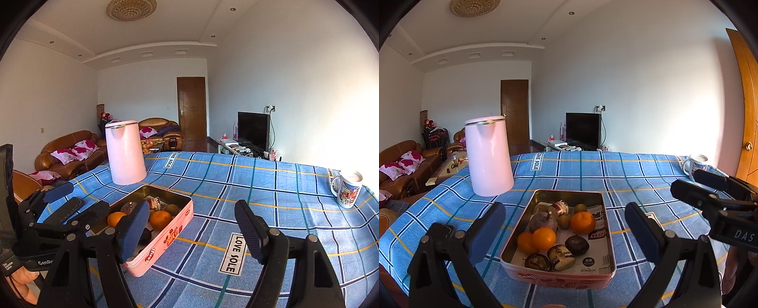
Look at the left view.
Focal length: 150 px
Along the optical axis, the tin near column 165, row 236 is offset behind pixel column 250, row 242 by 15cm.
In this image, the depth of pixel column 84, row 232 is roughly 9cm.
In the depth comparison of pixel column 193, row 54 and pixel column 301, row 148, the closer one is pixel column 301, row 148.
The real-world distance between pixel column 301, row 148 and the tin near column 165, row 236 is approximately 150cm.
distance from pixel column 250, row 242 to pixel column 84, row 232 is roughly 13cm
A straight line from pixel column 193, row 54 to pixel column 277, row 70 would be 318cm long.
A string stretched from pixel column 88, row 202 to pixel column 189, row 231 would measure 32cm.
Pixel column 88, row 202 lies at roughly 35cm from the camera.
